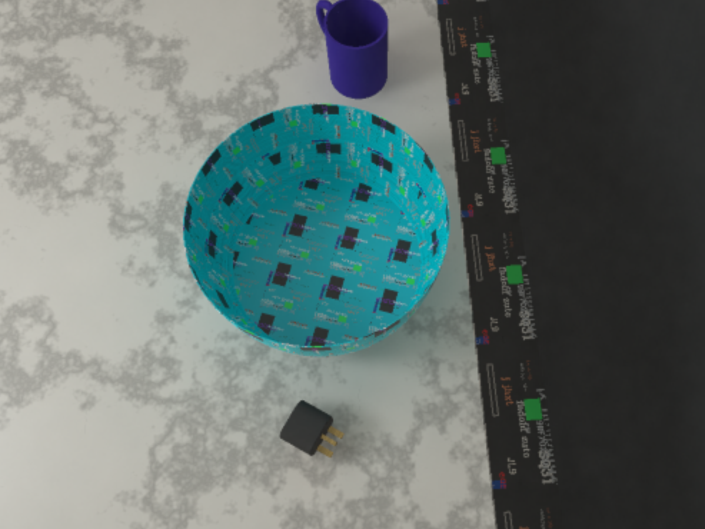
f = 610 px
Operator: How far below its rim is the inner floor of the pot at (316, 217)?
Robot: Approx. 0.113m.
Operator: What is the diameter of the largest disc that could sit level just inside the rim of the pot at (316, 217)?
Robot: Approx. 0.255m.
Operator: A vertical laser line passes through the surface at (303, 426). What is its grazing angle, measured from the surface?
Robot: Approx. 90 degrees.
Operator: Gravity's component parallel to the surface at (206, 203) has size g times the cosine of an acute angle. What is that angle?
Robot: Approx. 7 degrees.
